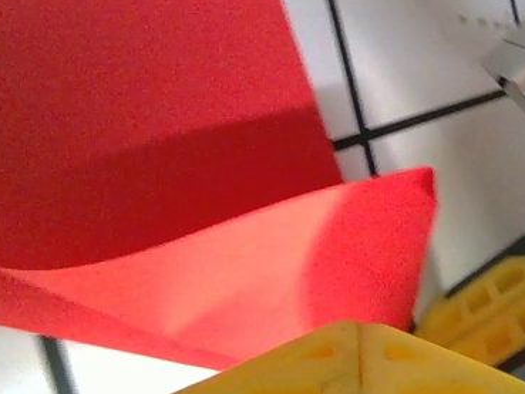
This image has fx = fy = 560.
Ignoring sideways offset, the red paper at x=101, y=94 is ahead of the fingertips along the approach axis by 0.05 m.
